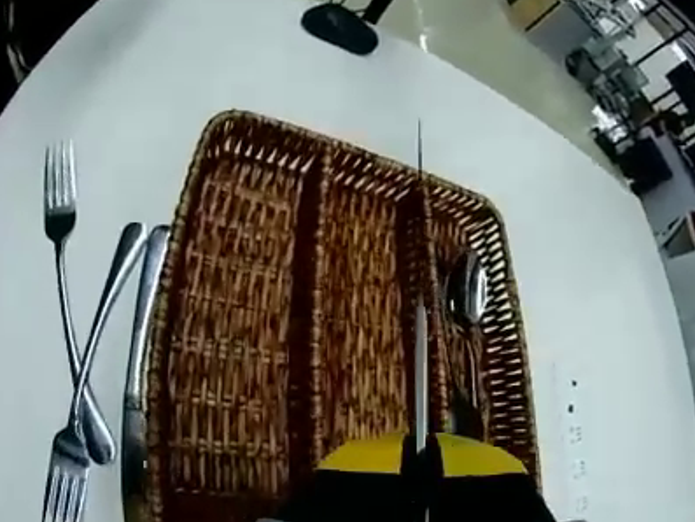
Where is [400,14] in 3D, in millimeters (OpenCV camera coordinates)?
(309, -1873, 2347)

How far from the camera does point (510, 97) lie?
2.563 m

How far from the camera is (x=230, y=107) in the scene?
0.293 m

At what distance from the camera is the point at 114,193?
222 mm

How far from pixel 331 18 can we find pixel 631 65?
20.091 feet

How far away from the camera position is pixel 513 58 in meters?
3.072

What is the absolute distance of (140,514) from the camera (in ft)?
0.491

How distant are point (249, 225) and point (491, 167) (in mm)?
321

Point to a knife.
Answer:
(421, 368)

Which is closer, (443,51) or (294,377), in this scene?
(294,377)

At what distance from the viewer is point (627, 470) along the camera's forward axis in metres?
0.327

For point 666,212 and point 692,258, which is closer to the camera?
point 692,258

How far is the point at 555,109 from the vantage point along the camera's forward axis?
9.888 feet

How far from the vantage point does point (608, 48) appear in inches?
148.25

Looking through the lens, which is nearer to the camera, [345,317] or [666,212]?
[345,317]

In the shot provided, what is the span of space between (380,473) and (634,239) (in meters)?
0.816

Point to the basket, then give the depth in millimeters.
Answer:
[256,324], 228 millimeters

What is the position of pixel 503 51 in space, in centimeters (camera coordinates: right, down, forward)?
(143.1, -210.2, 299.5)

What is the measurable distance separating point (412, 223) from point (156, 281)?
193 millimetres
